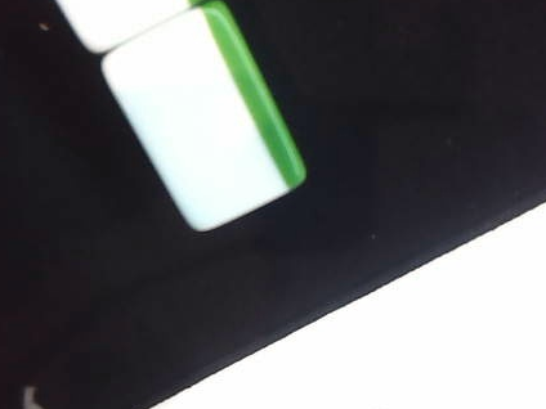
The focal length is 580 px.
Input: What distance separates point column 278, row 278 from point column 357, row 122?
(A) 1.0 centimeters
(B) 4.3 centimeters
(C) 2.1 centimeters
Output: (B) 4.3 centimeters
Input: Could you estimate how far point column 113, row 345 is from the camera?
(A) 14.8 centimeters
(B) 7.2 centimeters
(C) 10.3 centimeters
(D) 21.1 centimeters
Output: (A) 14.8 centimeters
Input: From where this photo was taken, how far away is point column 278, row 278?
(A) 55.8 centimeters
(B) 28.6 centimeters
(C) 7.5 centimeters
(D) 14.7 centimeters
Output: (D) 14.7 centimeters
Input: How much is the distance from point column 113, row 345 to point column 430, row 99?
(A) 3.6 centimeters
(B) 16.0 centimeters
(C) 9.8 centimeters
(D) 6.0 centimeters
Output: (C) 9.8 centimeters
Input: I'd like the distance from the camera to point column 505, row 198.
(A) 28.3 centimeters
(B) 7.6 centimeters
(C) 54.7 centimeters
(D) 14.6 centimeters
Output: (D) 14.6 centimeters
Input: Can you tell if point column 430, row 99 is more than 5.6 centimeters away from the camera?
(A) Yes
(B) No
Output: (A) Yes
